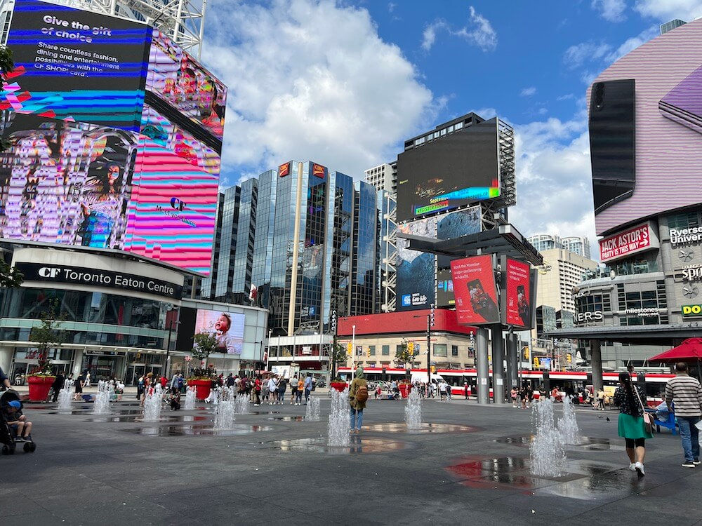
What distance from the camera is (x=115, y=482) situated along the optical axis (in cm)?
669

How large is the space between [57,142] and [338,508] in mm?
59131

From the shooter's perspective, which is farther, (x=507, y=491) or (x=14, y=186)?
(x=14, y=186)

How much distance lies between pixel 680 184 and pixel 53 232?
74.1 meters

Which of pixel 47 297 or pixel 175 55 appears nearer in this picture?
pixel 47 297

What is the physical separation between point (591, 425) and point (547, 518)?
16056mm

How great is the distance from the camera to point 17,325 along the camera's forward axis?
5044cm

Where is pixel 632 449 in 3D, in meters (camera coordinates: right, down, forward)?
(4.75, 3.16, 8.16)

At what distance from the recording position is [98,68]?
56.2m

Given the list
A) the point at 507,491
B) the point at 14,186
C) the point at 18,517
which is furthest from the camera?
the point at 14,186

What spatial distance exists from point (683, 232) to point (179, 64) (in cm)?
6785

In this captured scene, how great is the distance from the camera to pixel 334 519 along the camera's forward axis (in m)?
5.18

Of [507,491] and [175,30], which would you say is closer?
[507,491]

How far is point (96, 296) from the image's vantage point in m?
54.6

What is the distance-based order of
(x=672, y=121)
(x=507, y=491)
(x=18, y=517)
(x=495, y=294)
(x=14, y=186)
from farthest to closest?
(x=672, y=121) → (x=14, y=186) → (x=495, y=294) → (x=507, y=491) → (x=18, y=517)

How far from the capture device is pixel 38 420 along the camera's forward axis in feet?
51.3

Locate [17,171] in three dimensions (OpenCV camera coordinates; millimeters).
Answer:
(-35339, -9699, 51188)

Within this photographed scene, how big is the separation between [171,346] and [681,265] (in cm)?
6672

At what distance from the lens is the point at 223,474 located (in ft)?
24.3

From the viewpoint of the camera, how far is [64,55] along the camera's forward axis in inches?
2168

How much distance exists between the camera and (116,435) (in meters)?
12.2

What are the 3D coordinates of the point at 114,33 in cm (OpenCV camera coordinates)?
(-2815, -2740, 5762)

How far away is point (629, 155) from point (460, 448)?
6736cm
